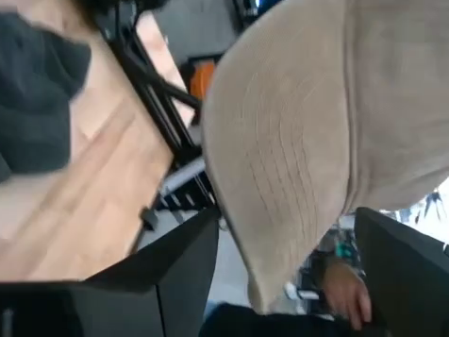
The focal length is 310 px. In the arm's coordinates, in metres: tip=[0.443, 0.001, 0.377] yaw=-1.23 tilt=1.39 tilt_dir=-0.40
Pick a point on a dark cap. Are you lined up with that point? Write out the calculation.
Dark cap: at (8, 101)
Spot straight below the gripper: left of the picture
Gap right in the picture ≈ 0.074 m
Gap up in the picture ≈ 0.183 m
Picture right, in the arm's axes = (cos(yaw), sin(yaw)) = (cos(-1.23), sin(-1.23)) = (0.334, -0.942)
Picture up, in the arm's axes = (-sin(yaw), cos(yaw)) = (0.942, 0.334)
Move = gap right × picture right + gap up × picture up = 0.074 × (0.334, -0.942) + 0.183 × (0.942, 0.334) = (0.197, -0.009) m
Goal = tip + move = (0.443, 0.001) + (0.197, -0.009) = (0.640, -0.008) m
Length of the move = √(0.197² + (-0.009)²) = 0.197 m
Lined up (within 0.02 m)? 0.197 ≥ 0.02, so no
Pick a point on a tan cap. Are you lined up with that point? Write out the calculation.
Tan cap: at (371, 109)
Spot straight below the gripper: left of the picture
Gap right in the picture ≈ 0.047 m
Gap up in the picture ≈ 0.077 m
Picture right, in the arm's axes = (cos(yaw), sin(yaw)) = (cos(-1.23), sin(-1.23)) = (0.334, -0.942)
Picture up, in the arm's axes = (-sin(yaw), cos(yaw)) = (0.942, 0.334)
Move = gap right × picture right + gap up × picture up = 0.047 × (0.334, -0.942) + 0.077 × (0.942, 0.334) = (0.088, -0.019) m
Goal = tip + move = (0.443, 0.001) + (0.088, -0.019) = (0.531, -0.018) m
Length of the move = √(0.088² + (-0.019)²) = 0.090 m
Lined up (within 0.02 m)? 0.090 ≥ 0.02, so no
